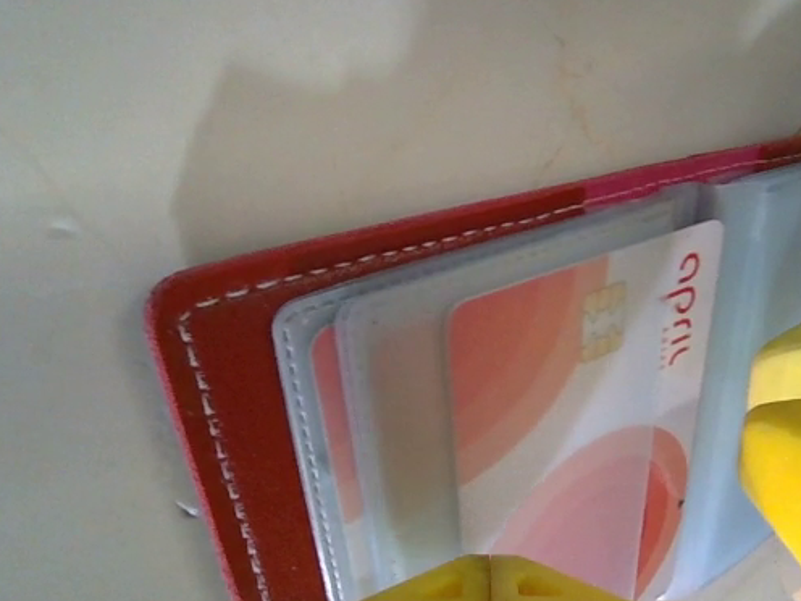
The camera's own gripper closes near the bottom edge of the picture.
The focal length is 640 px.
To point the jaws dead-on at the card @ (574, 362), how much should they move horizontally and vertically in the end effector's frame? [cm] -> Right by 1.2 cm, up by 3.1 cm
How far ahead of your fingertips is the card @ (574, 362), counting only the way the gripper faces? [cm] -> 1.4 cm
